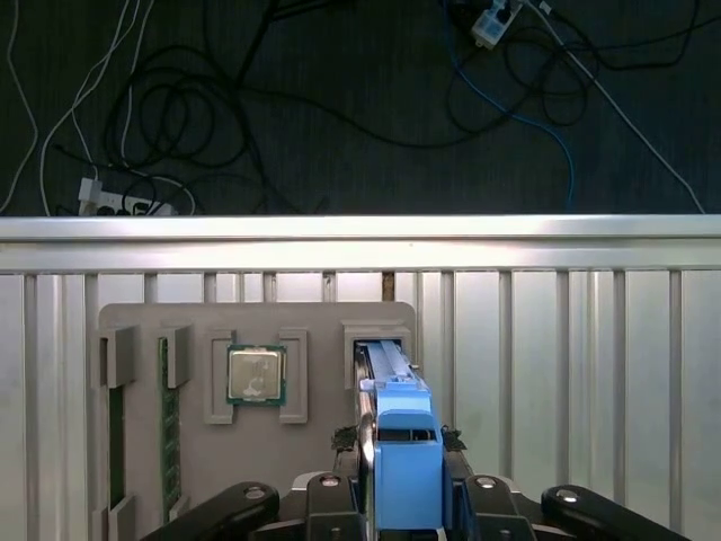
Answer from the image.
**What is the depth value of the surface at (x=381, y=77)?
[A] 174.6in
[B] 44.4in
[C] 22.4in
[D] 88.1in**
[B] 44.4in

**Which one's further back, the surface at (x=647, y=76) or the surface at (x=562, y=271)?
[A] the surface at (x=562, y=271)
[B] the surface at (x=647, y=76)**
[B] the surface at (x=647, y=76)

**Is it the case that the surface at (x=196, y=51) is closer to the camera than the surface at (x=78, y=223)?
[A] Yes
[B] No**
[B] No

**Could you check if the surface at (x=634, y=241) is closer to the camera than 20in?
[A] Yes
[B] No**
[A] Yes

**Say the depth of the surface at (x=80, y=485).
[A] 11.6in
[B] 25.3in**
[A] 11.6in

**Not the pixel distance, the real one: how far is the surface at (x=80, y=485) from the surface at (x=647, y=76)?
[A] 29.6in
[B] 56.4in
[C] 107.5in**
[B] 56.4in

